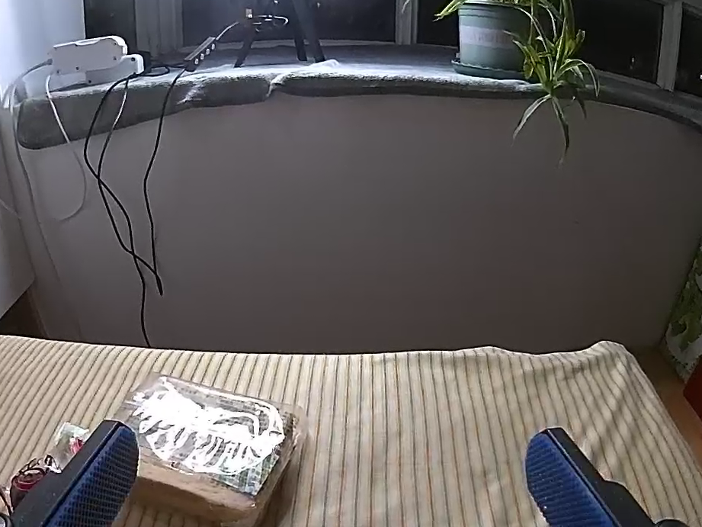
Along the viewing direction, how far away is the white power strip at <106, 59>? About 608 mm
